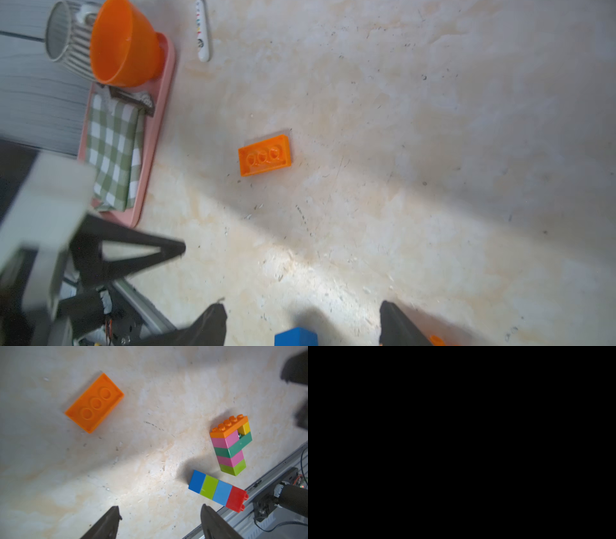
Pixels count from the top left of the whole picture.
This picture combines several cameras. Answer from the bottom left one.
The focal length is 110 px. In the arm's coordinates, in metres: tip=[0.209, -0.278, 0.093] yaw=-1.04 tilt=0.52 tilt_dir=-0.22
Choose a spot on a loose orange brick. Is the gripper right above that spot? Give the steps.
Loose orange brick: at (95, 402)
Going straight down, the gripper lands at: (139, 478)
Error right in the image ≈ -0.053 m
Error up in the image ≈ 0.099 m
Image right, in the arm's axes = (cos(yaw), sin(yaw)) = (cos(-1.04), sin(-1.04)) = (0.506, -0.862)
Image up, in the arm's axes = (-sin(yaw), cos(yaw)) = (0.862, 0.506)
Move = error right × image right + error up × image up = -0.053 × (0.506, -0.862) + 0.099 × (0.862, 0.506) = (0.059, 0.096) m
New position = tip + move = (0.209, -0.278) + (0.059, 0.096) = (0.268, -0.182) m
Length of the move = √(0.059² + 0.096²) = 0.113 m
Lined up (within 0.02 m)? 0.113 ≥ 0.02, so no
